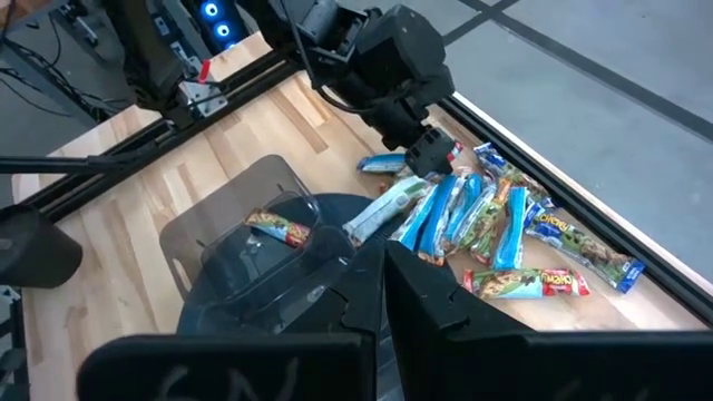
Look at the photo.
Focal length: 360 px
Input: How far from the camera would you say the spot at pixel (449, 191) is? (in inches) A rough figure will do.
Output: roughly 19 inches
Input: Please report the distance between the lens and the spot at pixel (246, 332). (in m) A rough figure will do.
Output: roughly 0.47 metres
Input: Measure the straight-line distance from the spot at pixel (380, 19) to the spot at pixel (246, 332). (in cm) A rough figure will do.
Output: roughly 40 centimetres
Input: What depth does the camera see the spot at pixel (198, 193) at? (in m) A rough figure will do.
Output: roughly 0.61 metres
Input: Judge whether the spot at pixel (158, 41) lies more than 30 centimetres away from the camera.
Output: yep
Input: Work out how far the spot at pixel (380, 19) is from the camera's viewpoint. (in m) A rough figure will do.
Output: roughly 0.35 metres
